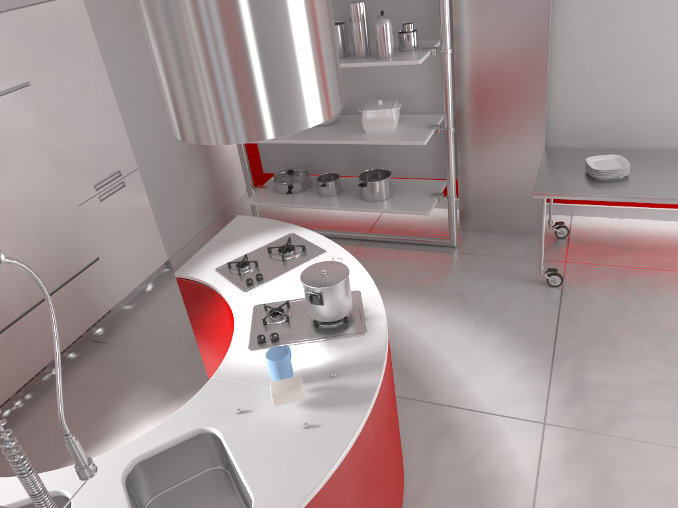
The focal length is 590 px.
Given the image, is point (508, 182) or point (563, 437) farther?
point (508, 182)

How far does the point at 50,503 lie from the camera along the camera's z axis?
1.28 m

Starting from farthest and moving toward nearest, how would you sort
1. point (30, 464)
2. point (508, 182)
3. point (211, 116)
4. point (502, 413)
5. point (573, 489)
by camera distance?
point (508, 182), point (502, 413), point (573, 489), point (211, 116), point (30, 464)

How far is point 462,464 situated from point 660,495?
0.81 m

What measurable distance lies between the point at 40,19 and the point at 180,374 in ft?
7.28

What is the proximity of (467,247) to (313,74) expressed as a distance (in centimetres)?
270

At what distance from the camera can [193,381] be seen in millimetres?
3450

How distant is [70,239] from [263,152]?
181 cm

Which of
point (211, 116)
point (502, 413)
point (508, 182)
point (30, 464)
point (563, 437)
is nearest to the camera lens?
point (30, 464)

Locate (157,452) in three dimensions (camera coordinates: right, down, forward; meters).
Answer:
(-0.58, 0.63, 1.87)

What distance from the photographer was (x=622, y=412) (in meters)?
2.84

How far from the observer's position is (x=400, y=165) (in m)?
4.54

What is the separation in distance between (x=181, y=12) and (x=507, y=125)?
110 inches

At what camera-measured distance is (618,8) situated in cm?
348

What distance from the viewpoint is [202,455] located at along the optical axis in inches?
77.1

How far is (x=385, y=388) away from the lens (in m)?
2.06

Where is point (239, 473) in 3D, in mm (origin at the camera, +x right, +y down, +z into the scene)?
(-298, 657, 1753)

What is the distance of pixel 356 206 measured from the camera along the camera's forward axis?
4.24 m

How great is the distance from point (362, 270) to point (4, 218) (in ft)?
6.89

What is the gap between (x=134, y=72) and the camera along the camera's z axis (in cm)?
410

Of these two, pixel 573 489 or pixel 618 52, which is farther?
pixel 618 52

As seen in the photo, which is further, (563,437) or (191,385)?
(191,385)

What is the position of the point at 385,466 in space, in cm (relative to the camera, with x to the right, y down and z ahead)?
(17, 77, 211)
